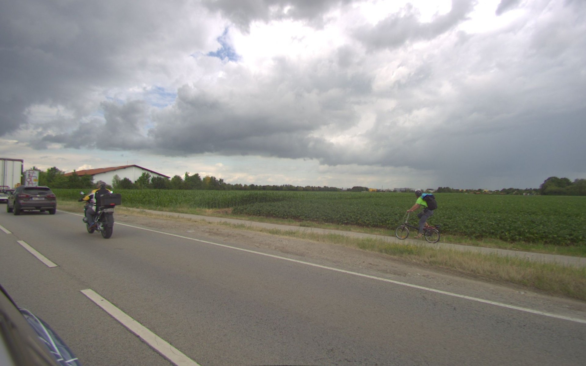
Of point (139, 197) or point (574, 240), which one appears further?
point (139, 197)

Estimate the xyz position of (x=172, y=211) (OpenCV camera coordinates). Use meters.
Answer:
(-8.92, 2.18, 23.37)

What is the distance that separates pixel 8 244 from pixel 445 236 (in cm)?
1259

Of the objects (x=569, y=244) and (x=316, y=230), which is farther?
(x=316, y=230)

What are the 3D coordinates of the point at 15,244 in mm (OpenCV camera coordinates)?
(-7021, 1568, 7841)

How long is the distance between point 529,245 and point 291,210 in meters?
10.6

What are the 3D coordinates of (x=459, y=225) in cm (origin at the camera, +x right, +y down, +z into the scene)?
(650, 161, 1160)

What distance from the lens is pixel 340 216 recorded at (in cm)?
1505

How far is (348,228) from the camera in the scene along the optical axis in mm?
13519

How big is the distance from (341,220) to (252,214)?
21.0 feet

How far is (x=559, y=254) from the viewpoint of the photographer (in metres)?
8.70

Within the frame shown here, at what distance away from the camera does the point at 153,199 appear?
28112 mm

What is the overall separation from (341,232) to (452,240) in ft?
13.5

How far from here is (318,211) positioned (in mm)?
17234

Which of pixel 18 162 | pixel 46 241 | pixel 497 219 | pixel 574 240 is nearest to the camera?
pixel 46 241

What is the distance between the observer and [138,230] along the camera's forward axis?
11.5m

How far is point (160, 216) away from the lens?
1664 cm

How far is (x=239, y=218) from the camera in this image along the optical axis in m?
18.3

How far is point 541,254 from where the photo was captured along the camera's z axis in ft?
28.0

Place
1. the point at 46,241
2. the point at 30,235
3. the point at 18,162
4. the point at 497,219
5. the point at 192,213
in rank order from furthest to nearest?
the point at 18,162 > the point at 192,213 > the point at 497,219 > the point at 30,235 > the point at 46,241

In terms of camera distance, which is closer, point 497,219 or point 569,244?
point 569,244

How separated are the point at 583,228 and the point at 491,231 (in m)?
2.55

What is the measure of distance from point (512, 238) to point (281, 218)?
10708 millimetres
